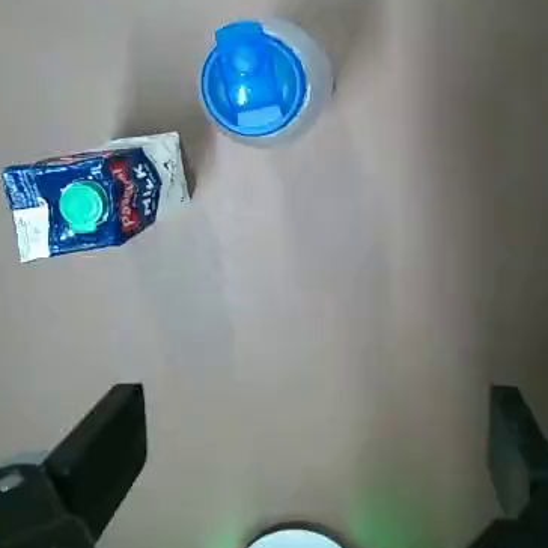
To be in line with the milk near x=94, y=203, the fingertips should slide 18.1 centimeters to the left.
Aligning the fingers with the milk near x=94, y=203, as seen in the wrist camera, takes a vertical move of 1.8 centimeters up.
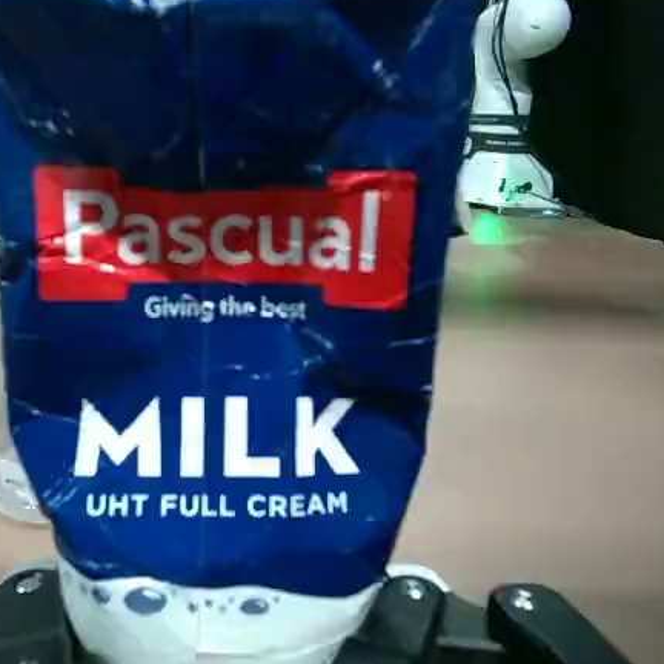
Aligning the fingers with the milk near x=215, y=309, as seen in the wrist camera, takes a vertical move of 6.3 centimeters up.
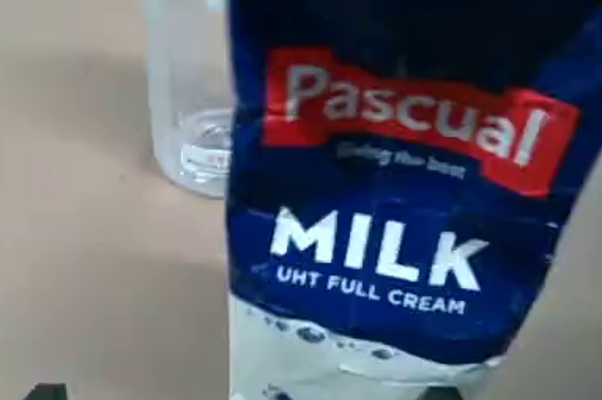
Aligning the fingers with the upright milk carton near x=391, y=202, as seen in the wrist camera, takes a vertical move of 5.3 centimeters up.
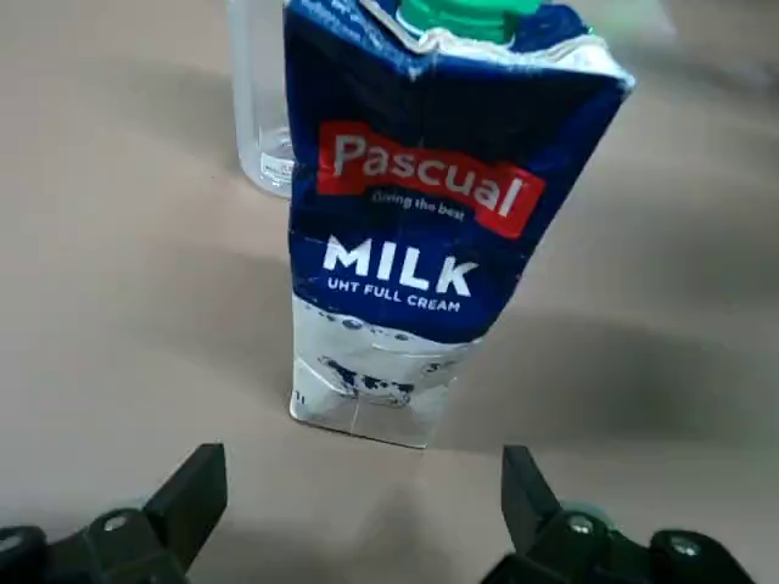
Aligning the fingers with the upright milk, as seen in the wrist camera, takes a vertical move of 7.8 centimeters up.
